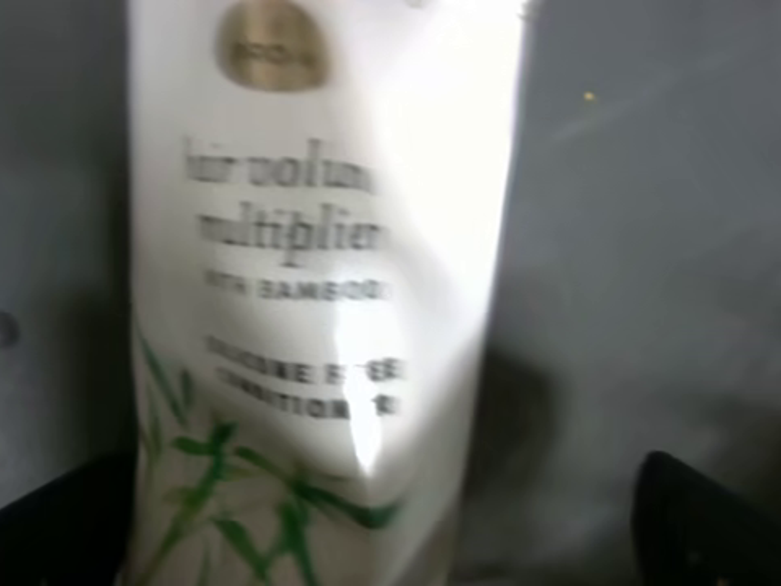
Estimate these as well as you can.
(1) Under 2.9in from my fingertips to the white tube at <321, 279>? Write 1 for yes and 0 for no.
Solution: 1
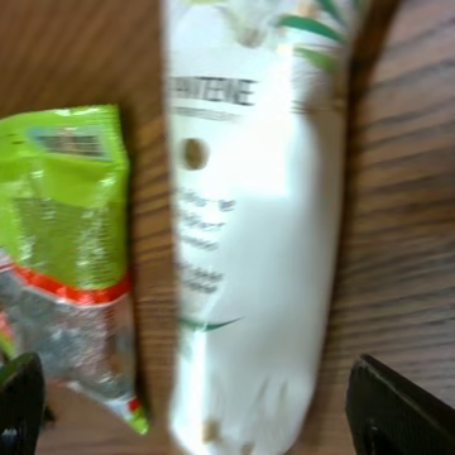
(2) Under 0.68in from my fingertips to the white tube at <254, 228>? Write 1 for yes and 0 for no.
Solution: 0
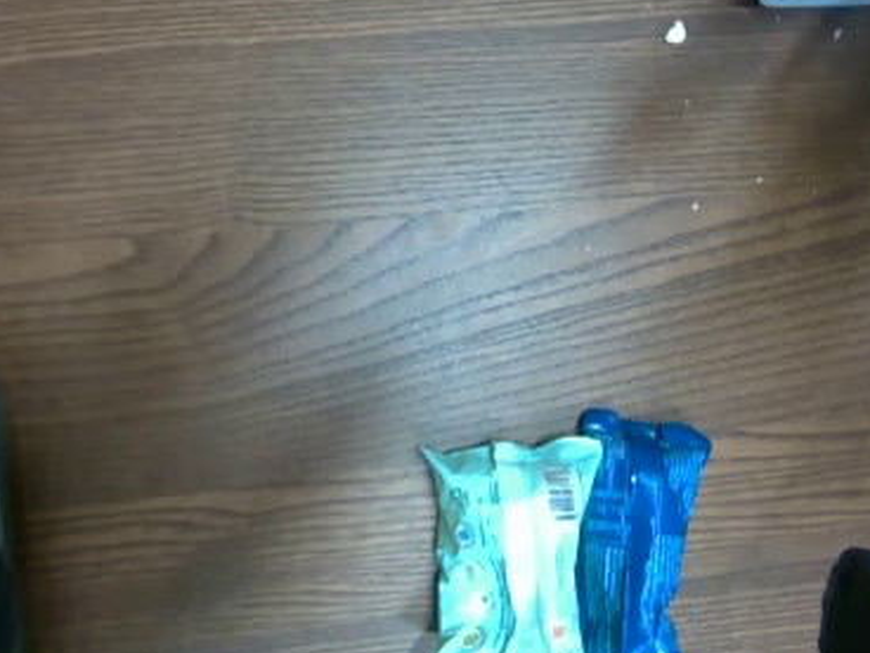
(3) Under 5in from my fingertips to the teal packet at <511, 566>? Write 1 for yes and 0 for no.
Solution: 0
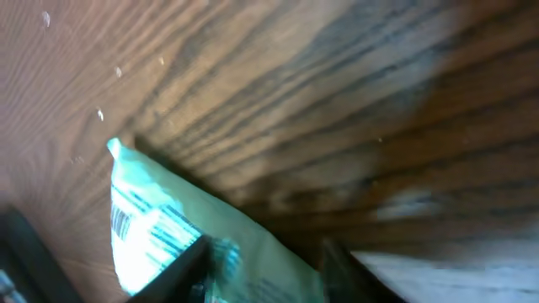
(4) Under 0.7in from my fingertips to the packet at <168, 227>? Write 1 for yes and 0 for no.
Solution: 0
